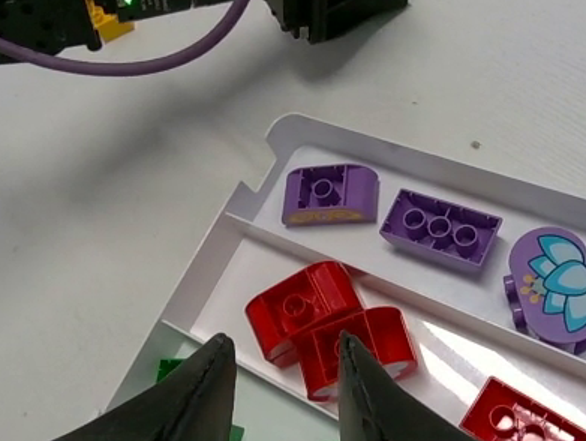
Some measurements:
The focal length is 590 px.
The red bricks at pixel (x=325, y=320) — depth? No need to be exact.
Approx. 316 mm.
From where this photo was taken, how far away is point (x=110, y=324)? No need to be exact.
Approx. 427 mm.
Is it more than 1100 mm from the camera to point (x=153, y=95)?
No.
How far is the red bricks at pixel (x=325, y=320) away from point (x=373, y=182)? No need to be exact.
Approx. 107 mm.
